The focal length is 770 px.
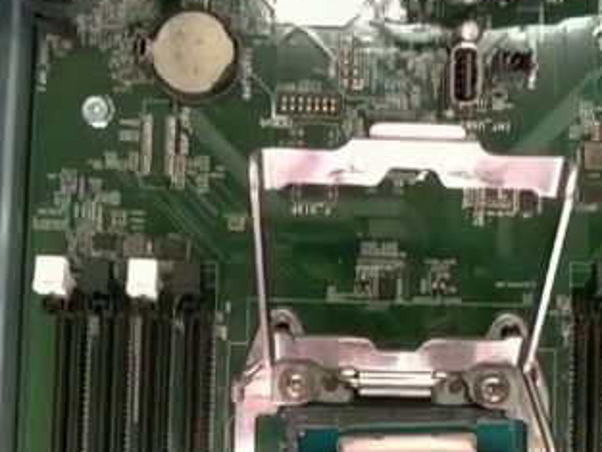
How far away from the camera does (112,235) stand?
19.1 cm

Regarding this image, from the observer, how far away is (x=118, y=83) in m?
0.19

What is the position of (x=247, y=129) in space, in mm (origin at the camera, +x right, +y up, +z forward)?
(-13, 24, 190)

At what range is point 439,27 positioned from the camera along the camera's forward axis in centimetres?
18.8

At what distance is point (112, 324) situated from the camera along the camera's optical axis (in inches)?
7.32

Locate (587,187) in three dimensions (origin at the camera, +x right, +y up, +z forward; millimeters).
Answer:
(71, 10, 184)

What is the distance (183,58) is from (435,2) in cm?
6.4

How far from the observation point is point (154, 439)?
0.19 metres

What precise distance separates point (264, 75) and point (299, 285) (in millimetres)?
52

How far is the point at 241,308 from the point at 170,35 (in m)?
0.07

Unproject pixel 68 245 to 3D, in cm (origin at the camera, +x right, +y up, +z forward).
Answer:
(-5.6, -0.5, 19.1)

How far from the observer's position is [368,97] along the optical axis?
0.618 feet

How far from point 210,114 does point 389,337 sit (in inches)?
2.77

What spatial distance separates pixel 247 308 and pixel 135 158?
0.151 feet

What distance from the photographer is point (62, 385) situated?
0.616 feet

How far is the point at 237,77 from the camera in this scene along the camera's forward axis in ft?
0.62

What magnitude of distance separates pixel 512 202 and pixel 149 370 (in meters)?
0.10

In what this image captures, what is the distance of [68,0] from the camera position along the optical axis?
190mm
